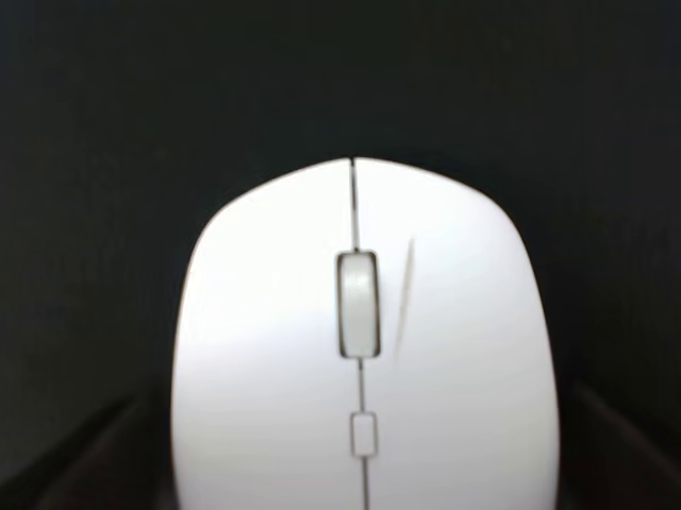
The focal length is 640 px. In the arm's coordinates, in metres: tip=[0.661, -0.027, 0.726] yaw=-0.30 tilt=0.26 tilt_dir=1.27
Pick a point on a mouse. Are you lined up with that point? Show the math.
Mouse: pixel (362, 339)
Where the gripper would land: (363, 423)
Gap right in the image ≈ -0.001 m
Gap up in the image ≈ 0.023 m
Image right, in the arm's axes = (cos(yaw), sin(yaw)) = (cos(-0.30), sin(-0.30)) = (0.955, -0.296)
Image up, in the arm's axes = (-sin(yaw), cos(yaw)) = (0.296, 0.955)
Move = gap right · image right + gap up · image up = -0.001 · (0.955, -0.296) + 0.023 · (0.296, 0.955) = (0.006, 0.022) m
New position = tip + move = (0.661, -0.027) + (0.006, 0.022) = (0.667, -0.005) m
Length of the move = √(0.006² + 0.022²) = 0.023 m
Lined up (within 0.02 m)? 0.023 ≥ 0.02, so no
